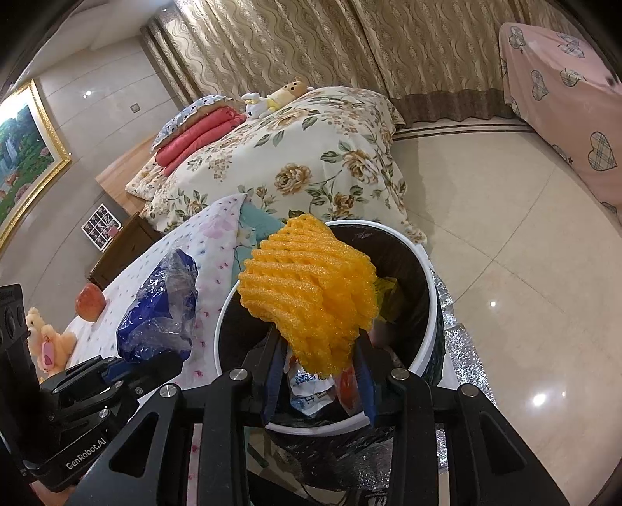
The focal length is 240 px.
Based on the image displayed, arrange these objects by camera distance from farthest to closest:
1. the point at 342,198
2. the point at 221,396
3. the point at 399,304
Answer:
1. the point at 342,198
2. the point at 399,304
3. the point at 221,396

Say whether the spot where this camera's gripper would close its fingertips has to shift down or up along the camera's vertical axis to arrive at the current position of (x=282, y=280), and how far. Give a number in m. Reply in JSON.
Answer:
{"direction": "up", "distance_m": 0.031}

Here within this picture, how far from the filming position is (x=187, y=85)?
1507 millimetres

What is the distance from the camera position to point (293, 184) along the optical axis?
83.1cm

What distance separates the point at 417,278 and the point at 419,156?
1.25m

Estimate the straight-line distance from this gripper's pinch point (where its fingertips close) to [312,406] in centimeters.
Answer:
13.1

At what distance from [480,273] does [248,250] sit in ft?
2.10

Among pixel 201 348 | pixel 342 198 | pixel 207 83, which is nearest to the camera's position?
pixel 201 348

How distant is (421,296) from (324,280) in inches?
4.28

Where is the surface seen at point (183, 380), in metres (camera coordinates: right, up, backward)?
(-0.116, -0.098, -0.169)

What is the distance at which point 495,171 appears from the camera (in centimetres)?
84.8

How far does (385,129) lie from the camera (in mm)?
1043

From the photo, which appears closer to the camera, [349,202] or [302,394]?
[302,394]

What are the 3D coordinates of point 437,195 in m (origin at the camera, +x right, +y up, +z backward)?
(0.510, 0.301, -0.884)

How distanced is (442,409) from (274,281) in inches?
3.43

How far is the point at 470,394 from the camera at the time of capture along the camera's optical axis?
6.1 cm

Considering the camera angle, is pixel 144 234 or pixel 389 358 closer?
pixel 389 358

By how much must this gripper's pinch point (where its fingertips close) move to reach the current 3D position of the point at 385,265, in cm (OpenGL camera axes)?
(7.0, 3.8, -10.8)

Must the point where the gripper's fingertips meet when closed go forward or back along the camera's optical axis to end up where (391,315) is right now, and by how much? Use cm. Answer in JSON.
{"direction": "forward", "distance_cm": 11.0}

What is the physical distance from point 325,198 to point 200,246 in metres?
0.60

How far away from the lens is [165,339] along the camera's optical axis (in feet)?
0.39

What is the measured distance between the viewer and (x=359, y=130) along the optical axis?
69.4 centimetres

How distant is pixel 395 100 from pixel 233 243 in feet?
5.57

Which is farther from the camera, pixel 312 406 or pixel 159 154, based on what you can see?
pixel 159 154

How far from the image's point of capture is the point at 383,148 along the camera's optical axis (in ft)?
2.50

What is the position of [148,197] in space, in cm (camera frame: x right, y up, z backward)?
(-115.9, 47.8, -130.5)

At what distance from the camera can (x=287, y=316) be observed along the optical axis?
95mm
